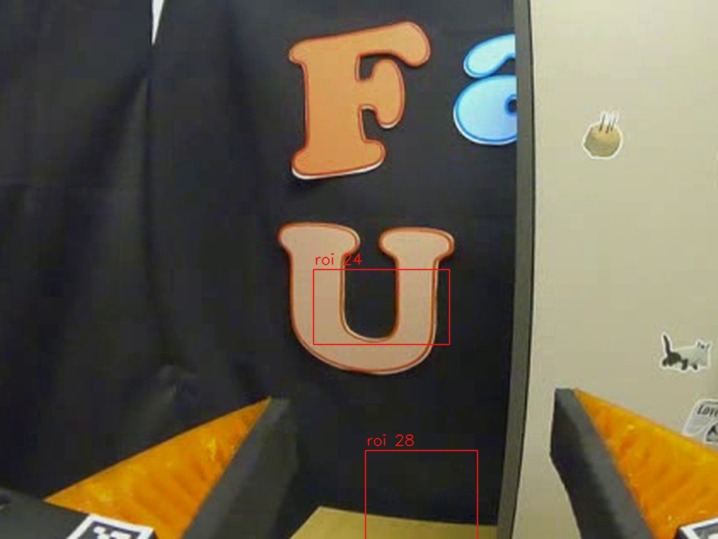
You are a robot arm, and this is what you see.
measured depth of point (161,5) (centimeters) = 108.1
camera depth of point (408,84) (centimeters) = 98.0
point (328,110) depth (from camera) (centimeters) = 103.1
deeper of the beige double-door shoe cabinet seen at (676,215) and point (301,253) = point (301,253)
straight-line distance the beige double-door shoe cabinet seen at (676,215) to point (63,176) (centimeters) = 92.2
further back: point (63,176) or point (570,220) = point (63,176)
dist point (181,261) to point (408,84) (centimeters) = 63.6
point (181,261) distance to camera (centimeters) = 114.0
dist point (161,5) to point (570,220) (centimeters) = 109.8
